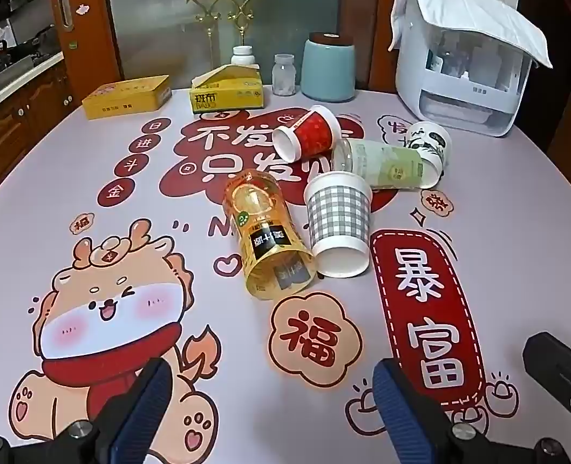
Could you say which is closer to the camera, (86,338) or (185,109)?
(86,338)

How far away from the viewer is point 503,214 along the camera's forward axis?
418 mm

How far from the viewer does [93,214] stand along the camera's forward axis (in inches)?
15.12

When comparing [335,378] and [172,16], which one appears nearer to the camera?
[335,378]

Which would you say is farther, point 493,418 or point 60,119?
point 60,119

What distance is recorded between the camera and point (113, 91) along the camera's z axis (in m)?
0.61

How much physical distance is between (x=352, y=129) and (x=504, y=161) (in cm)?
31.1

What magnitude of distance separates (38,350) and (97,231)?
165 millimetres

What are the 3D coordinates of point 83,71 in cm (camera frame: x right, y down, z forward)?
(-49.7, -43.0, 66.2)

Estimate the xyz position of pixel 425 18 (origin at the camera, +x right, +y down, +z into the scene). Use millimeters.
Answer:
(228, -356, 424)

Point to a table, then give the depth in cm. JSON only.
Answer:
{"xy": [512, 257], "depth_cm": 35.6}

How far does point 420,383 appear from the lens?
0.799ft

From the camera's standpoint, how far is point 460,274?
33.2 cm

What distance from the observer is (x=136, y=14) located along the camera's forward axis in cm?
59.3

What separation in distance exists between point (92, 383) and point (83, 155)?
0.43 m

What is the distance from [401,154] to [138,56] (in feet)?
2.14

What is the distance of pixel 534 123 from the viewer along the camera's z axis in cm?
204.3

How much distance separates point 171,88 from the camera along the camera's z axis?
2.420ft
